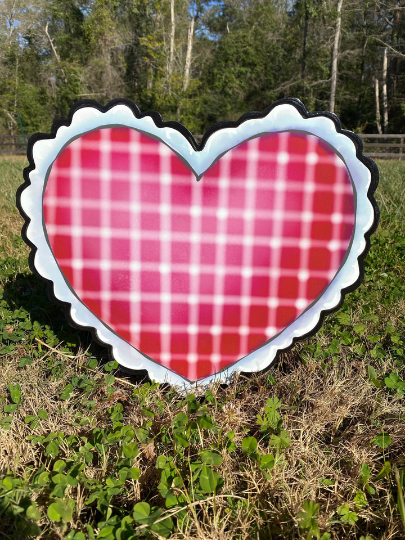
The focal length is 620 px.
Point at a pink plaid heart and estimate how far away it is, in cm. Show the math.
Location: (198, 240)
Edges: (48, 235), (349, 242)
Apparent span = √((349 − 48)² + (242 − 235)²) = 301 px
True span ≈ 38.2 cm
Distance from the camera = focal length × true span / apparent span = 620 × 38.2 / 301 = 78.7 cm
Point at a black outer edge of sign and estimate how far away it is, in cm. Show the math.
Location: (198, 148)
Edges: (16, 202), (373, 196)
Apparent span = √((373 − 16)² + (202 − 196)²) = 357 px
True span ≈ 43.8 cm
Distance from the camera = focal length × true span / apparent span = 620 × 43.8 / 357 = 76.1 cm
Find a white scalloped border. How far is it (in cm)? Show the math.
Location: (197, 165)
Edges: (22, 210), (371, 224)
Apparent span = √((371 − 22)² + (224 − 210)²) = 349 px
True span ≈ 43.4 cm
Distance from the camera = focal length × true span / apparent span = 620 × 43.4 / 349 = 77.1 cm
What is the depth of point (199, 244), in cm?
78.4
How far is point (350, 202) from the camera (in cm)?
77.6
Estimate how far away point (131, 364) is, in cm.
81.8
